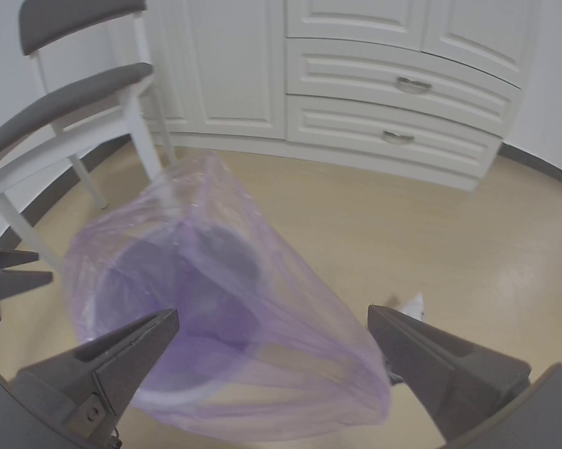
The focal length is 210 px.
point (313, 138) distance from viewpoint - 72.1 cm
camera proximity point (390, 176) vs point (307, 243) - point (307, 243)
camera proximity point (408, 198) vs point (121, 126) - point (121, 126)
